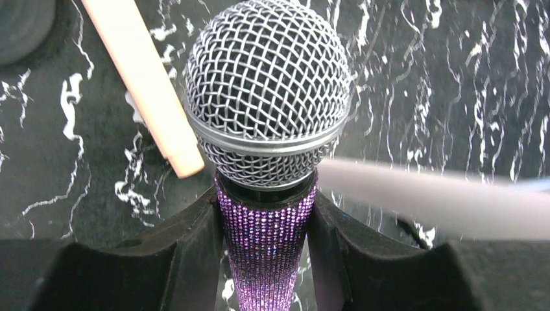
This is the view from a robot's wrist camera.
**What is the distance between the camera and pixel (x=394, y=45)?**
about 31.9 cm

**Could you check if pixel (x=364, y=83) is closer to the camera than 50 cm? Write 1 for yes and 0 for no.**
1

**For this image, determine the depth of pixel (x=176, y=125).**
about 22.3 cm

